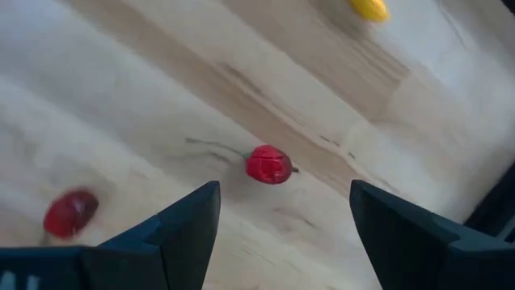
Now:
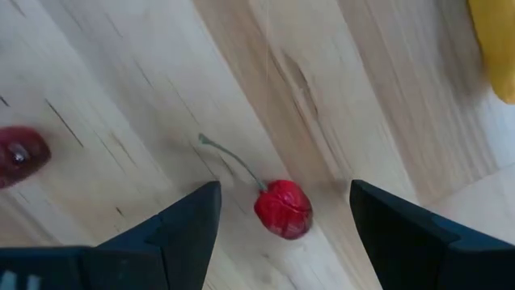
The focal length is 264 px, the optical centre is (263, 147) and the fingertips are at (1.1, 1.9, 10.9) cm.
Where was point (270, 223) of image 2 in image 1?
[260, 177]
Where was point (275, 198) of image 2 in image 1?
[256, 158]
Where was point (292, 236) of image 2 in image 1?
[280, 179]
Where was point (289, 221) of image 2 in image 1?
[273, 169]
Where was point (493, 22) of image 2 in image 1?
out of view
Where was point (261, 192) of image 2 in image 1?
[246, 160]
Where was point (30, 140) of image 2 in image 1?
[82, 196]
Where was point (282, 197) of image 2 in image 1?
[260, 155]
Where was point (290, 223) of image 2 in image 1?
[274, 170]
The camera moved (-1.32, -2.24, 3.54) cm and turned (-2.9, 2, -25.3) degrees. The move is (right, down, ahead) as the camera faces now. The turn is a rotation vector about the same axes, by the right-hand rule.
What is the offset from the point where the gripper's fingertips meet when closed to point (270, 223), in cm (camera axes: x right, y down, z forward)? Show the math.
Match in image 1: (260, 177)
Lens distortion: small
With the camera's turn undone = (260, 177) rotated by (2.9, -2, 25.3) degrees = (241, 158)
Disparity in y = 158 − 223 = -65 px
Pixels from centre = 158 − 147 = 11 px
Depth = (focal length × move down − pixels from centre × move ahead) ÷ disparity = (264 × (-2.24) − 11 × 3.54) ÷ (-65) = (-591.36 − 38.94) ÷ (-65) = -630.3 ÷ (-65) = 9.7 cm
Right of the camera = (x − centre x) × depth ÷ focal length = (270 − 263) × 9.7 ÷ 264 = 0.3 cm
Down from the camera = (y − centre y) × depth ÷ focal length = (223 − 147) × 9.7 ÷ 264 = 2.8 cm
Offset = (right, down, depth) − fingertips = (0.3, 2.8, 9.7) − (1.1, 1.9, 10.9) = (-0.8, 0.9, -1.2) cm
Between the fingers? yes
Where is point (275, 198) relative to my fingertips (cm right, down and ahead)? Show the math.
Match in image 1: (256, 158)
Lens distortion: small
With the camera's turn undone = (256, 158) rotated by (2.9, -2, 25.3) degrees = (246, 139)
Disparity in y = 139 − 198 = -59 px
Pixels from centre = 139 − 147 = -8 px
Depth = (focal length × move down − pixels from centre × move ahead) ÷ disparity = (264 × (-2.24) − (-8) × 3.54) ÷ (-59) = (-591.36 − (-28.32)) ÷ (-59) = -563.04 ÷ (-59) = 9.5 cm
Right of the camera = (x − centre x) × depth ÷ focal length = (275 − 263) × 9.5 ÷ 264 = 0.4 cm
Down from the camera = (y − centre y) × depth ÷ focal length = (198 − 147) × 9.5 ÷ 264 = 1.8 cm
Offset = (right, down, depth) − fingertips = (0.4, 1.8, 9.5) − (1.1, 1.9, 10.9) = (-0.7, -0.1, -1.4) cm
Between the fingers? yes
